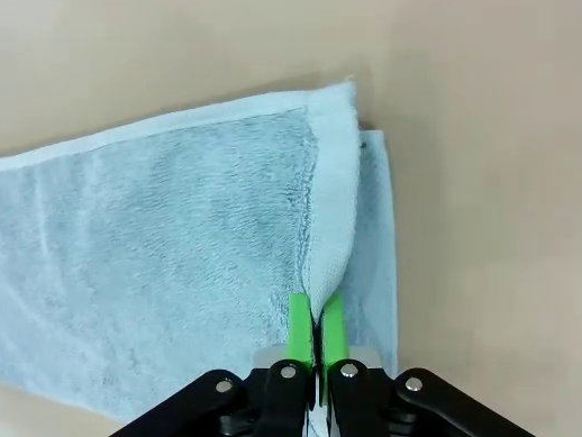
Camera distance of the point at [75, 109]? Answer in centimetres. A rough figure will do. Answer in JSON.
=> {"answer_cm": 18}
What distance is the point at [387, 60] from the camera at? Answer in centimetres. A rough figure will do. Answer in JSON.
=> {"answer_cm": 15}
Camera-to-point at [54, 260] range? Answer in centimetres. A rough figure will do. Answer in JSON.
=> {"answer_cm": 21}
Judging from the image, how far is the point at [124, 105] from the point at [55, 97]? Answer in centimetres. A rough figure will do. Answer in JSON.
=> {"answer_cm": 5}
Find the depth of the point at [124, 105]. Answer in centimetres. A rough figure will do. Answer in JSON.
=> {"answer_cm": 18}
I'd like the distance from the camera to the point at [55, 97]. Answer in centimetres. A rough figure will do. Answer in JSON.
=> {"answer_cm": 18}
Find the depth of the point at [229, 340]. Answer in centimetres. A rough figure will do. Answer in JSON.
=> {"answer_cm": 18}
